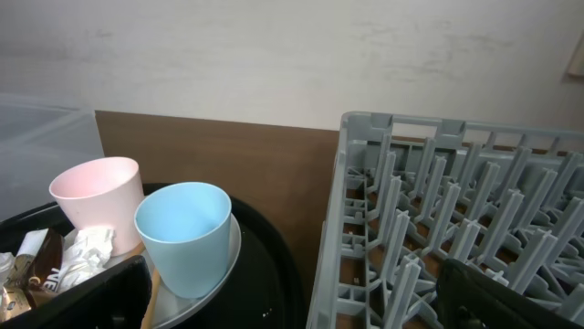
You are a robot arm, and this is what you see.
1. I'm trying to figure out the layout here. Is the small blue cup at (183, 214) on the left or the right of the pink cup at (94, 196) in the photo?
right
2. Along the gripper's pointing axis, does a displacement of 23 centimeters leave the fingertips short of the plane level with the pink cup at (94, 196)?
no
